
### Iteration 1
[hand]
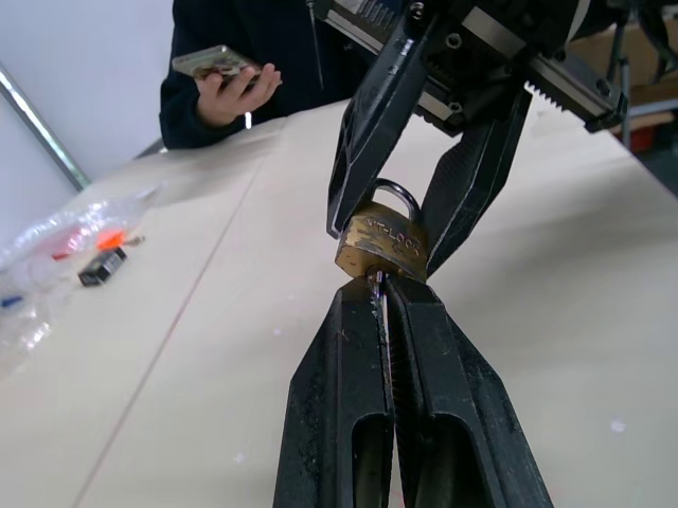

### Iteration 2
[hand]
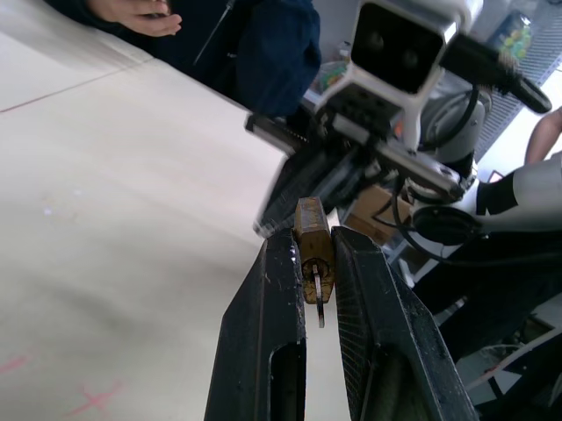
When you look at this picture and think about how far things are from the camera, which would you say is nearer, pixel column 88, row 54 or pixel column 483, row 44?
pixel column 483, row 44

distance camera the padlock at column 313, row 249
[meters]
0.096

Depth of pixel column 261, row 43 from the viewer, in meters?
0.662

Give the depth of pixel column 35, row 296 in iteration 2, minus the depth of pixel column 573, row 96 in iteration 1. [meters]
0.055

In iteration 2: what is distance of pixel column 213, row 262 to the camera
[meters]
0.289

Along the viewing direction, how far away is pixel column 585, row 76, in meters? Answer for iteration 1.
0.138

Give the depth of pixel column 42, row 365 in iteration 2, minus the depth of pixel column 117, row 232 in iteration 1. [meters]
-0.352

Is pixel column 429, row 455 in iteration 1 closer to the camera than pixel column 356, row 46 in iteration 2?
Yes

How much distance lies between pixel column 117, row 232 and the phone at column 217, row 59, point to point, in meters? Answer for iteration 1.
0.248

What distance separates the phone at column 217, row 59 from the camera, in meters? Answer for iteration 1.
0.500

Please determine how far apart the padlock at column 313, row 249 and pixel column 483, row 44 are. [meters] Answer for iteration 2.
0.126

